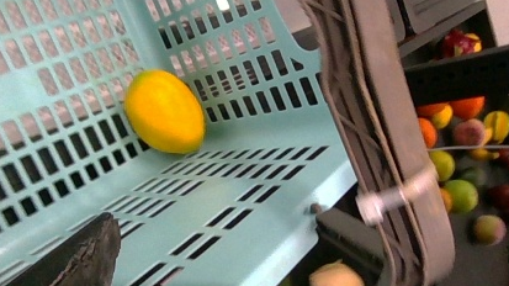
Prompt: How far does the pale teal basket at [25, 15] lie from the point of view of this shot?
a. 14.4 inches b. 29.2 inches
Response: a.

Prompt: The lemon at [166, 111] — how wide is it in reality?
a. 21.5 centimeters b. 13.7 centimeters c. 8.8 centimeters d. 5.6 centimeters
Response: d.

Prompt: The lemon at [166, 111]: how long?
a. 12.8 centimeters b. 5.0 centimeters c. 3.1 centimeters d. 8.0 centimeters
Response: d.

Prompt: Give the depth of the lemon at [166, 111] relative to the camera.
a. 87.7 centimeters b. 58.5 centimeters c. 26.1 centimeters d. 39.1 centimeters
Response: d.

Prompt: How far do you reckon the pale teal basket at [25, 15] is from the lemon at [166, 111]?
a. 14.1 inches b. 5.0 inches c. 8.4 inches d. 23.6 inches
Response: b.

